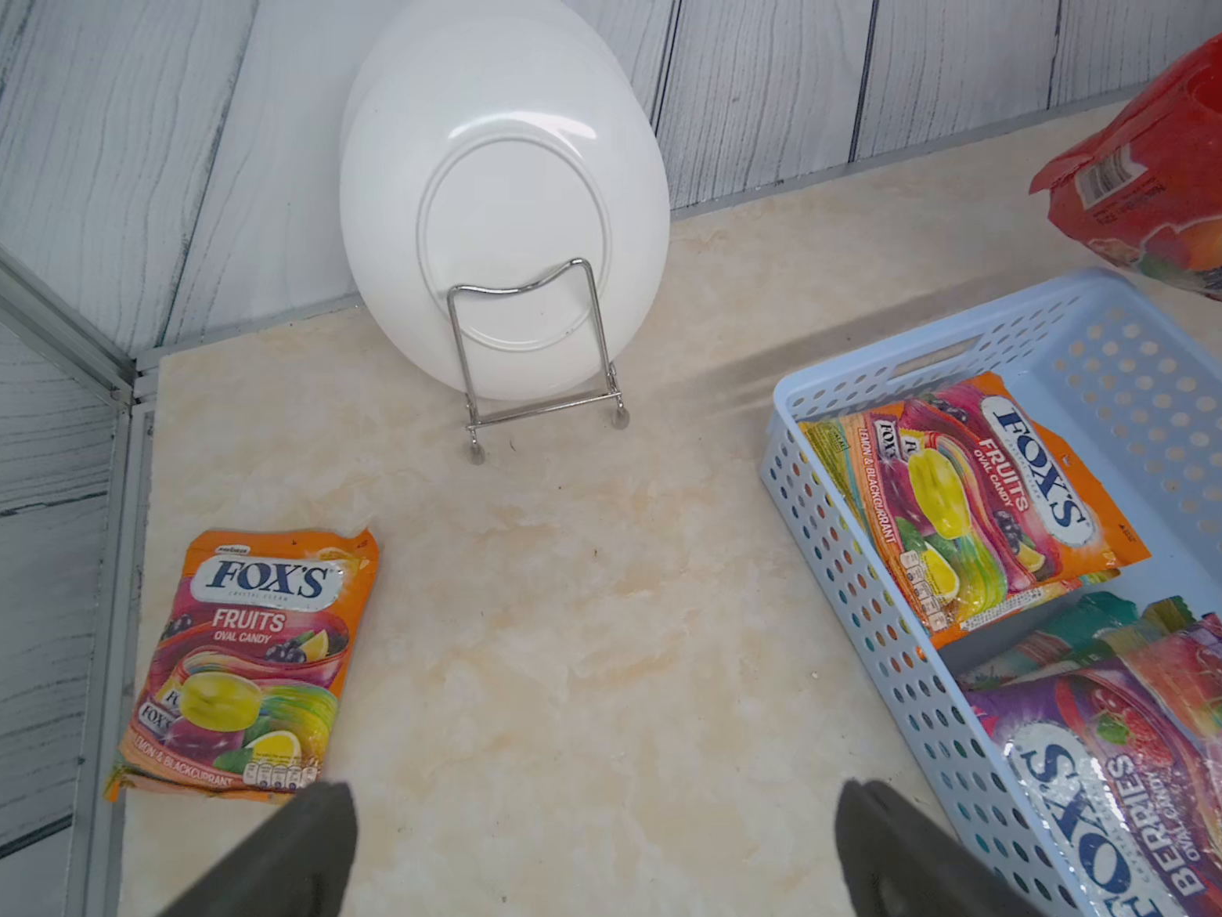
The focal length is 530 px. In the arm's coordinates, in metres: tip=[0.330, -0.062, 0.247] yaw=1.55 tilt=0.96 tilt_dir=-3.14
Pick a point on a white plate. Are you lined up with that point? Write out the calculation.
White plate: at (500, 154)
Where the gripper would land, going straight down: (596, 795)
Gap right in the picture ≈ -0.042 m
Gap up in the picture ≈ 0.281 m
Picture right, in the arm's axes = (cos(yaw), sin(yaw)) = (cos(1.55), sin(1.55)) = (0.021, 1.000)
Picture up, in the arm's axes = (-sin(yaw), cos(yaw)) = (-1.000, 0.021)
Move = gap right × picture right + gap up × picture up = -0.042 × (0.021, 1.000) + 0.281 × (-1.000, 0.021) = (-0.282, -0.036) m
Goal = tip + move = (0.330, -0.062) + (-0.282, -0.036) = (0.048, -0.098) m
Distance to move = √((-0.282)² + (-0.036)²) = 0.284 m
Lined up (within 0.02 m)? 0.284 ≥ 0.02, so no
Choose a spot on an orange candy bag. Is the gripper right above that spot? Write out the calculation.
Orange candy bag: at (239, 699)
Where the gripper would land, going straight down: (596, 795)
Gap right in the picture ≈ -0.208 m
Gap up in the picture ≈ 0.048 m
Picture right, in the arm's axes = (cos(yaw), sin(yaw)) = (cos(1.55), sin(1.55)) = (0.021, 1.000)
Picture up, in the arm's axes = (-sin(yaw), cos(yaw)) = (-1.000, 0.021)
Move = gap right × picture right + gap up × picture up = -0.208 × (0.021, 1.000) + 0.048 × (-1.000, 0.021) = (-0.052, -0.207) m
Goal = tip + move = (0.330, -0.062) + (-0.052, -0.207) = (0.278, -0.269) m
Distance to move = √((-0.052)² + (-0.207)²) = 0.213 m
Lined up (within 0.02 m)? 0.213 ≥ 0.02, so no
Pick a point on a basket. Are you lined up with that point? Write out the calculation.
Basket: at (1199, 461)
Where the gripper would land, going straight down: (596, 795)
Gap right in the picture ≈ 0.376 m
Gap up in the picture ≈ 0.168 m
Picture right, in the arm's axes = (cos(yaw), sin(yaw)) = (cos(1.55), sin(1.55)) = (0.021, 1.000)
Picture up, in the arm's axes = (-sin(yaw), cos(yaw)) = (-1.000, 0.021)
Move = gap right × picture right + gap up × picture up = 0.376 × (0.021, 1.000) + 0.168 × (-1.000, 0.021) = (-0.160, 0.380) m
Goal = tip + move = (0.330, -0.062) + (-0.160, 0.380) = (0.170, 0.318) m
Distance to move = √((-0.160)² + 0.380²) = 0.412 m
Lined up (within 0.02 m)? 0.412 ≥ 0.02, so no
